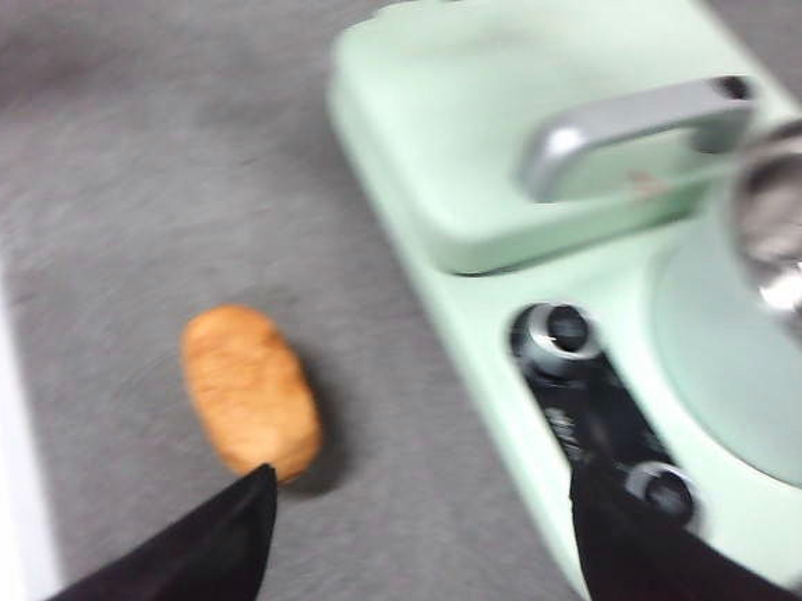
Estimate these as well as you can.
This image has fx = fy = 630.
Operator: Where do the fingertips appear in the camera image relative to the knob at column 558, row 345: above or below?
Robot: Below
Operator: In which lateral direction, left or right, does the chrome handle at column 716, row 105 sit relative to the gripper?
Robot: Right
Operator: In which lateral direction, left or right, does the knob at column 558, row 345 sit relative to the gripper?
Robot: Right
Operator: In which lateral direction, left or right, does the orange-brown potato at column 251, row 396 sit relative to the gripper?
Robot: Left
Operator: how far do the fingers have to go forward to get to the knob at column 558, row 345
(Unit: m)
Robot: Roughly 0.17 meters
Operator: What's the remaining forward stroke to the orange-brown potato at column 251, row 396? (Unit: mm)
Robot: Roughly 158 millimeters
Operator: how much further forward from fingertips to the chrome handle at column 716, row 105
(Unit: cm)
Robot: Roughly 23 centimeters
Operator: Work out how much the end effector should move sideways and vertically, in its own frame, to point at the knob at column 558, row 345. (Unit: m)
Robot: Right by 0.06 meters, down by 0.04 meters
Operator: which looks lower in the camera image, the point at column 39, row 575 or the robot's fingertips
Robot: The point at column 39, row 575
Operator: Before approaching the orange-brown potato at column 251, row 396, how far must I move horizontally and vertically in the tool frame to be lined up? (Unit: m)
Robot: Left by 0.08 meters, down by 0.06 meters
